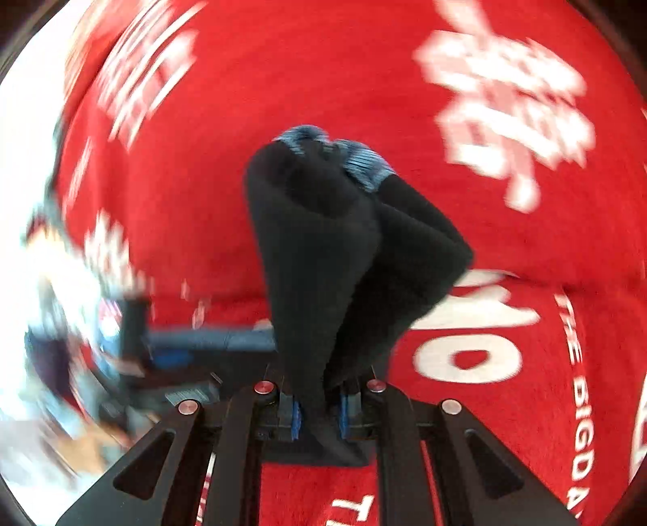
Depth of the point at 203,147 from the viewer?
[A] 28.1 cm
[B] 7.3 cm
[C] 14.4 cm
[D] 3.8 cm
A

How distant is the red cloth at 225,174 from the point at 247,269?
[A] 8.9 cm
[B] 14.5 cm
B

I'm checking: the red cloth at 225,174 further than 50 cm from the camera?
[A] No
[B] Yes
A

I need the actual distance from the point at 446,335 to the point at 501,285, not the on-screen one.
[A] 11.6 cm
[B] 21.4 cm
A

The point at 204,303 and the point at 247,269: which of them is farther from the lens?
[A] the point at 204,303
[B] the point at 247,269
A

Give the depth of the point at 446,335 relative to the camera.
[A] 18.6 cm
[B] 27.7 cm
B

